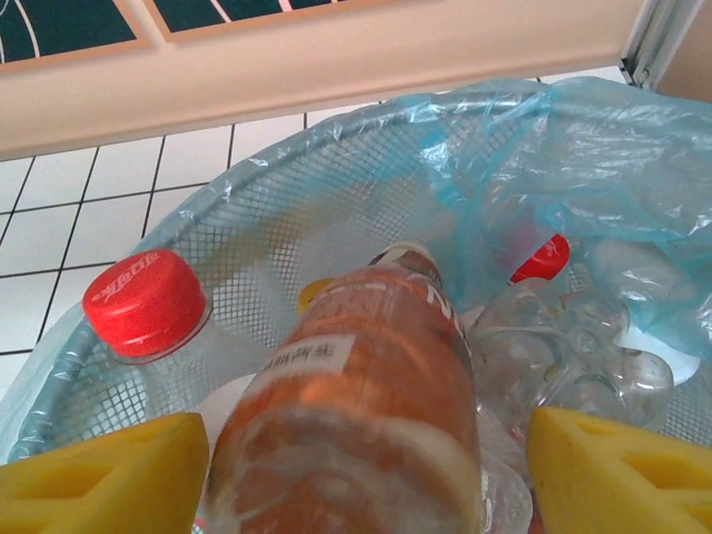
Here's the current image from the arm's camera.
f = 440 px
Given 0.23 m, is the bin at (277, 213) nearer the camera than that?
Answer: yes
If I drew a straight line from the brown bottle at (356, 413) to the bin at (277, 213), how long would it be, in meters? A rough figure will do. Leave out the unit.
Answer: 0.12
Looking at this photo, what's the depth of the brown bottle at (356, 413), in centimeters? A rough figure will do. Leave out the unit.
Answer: 8
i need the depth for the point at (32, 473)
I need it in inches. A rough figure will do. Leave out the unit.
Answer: 3
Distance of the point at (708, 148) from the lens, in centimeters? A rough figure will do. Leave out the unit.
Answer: 14
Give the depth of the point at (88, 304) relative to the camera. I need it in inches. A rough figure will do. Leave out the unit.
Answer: 5
